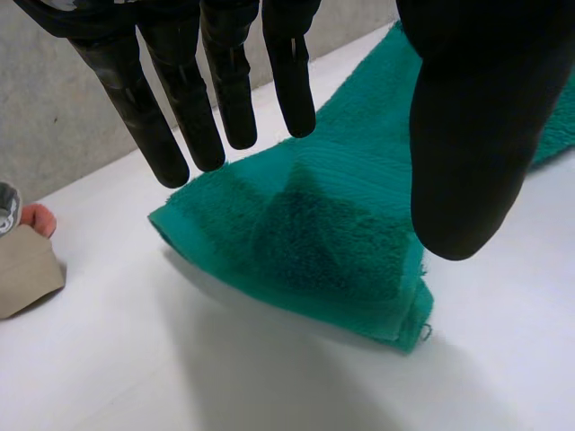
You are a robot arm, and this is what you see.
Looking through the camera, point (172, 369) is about 7.4 inches away.
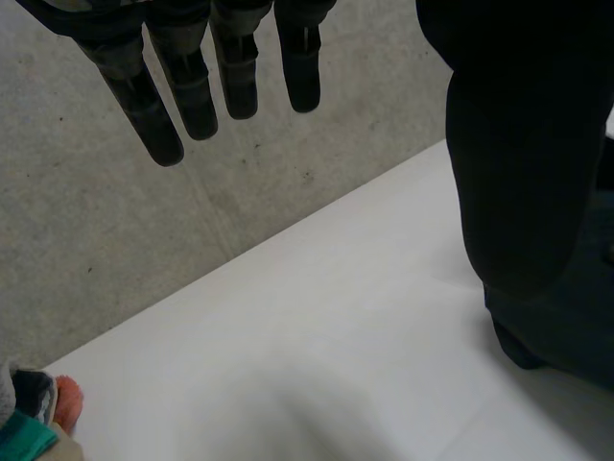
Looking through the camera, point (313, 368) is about 11.8 inches away.
